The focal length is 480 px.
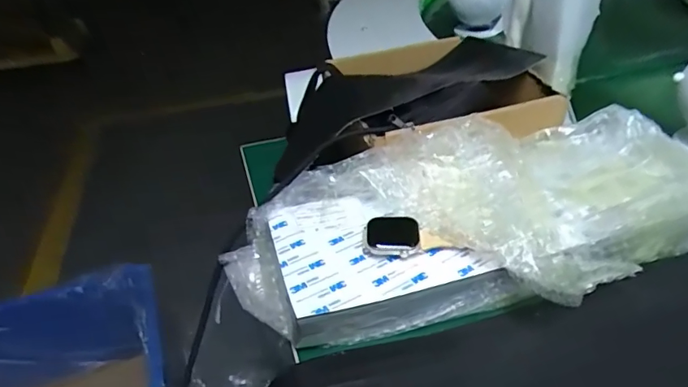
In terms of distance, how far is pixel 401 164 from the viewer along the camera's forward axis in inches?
16.41

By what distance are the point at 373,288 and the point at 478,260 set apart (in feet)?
0.27

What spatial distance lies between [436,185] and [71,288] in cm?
97.7

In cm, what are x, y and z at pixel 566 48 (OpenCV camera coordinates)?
(24.3, -15.8, 53.2)

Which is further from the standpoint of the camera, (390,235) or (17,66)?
(17,66)

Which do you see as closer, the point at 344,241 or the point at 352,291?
the point at 352,291

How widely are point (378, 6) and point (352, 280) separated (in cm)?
89.7

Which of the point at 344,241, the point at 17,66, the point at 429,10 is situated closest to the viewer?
the point at 344,241

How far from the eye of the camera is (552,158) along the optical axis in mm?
448

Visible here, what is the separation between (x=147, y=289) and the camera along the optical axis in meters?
1.10

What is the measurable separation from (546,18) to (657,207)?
0.886 feet

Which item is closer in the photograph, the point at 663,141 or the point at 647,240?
the point at 647,240

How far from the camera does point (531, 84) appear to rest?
51.6 cm

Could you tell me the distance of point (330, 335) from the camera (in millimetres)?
339

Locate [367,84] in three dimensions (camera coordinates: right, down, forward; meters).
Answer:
(0.026, -0.118, 0.524)

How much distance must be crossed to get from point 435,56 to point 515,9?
0.10 meters

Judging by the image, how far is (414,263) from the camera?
0.36 metres

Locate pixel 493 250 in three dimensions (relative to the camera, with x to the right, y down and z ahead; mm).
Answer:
(105, 40, 338)

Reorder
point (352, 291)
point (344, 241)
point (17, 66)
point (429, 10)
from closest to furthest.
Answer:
point (352, 291), point (344, 241), point (429, 10), point (17, 66)

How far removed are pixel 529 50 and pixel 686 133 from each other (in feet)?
0.67

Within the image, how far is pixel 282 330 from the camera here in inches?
14.09

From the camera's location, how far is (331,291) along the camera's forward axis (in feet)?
1.11

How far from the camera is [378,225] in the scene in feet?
1.23
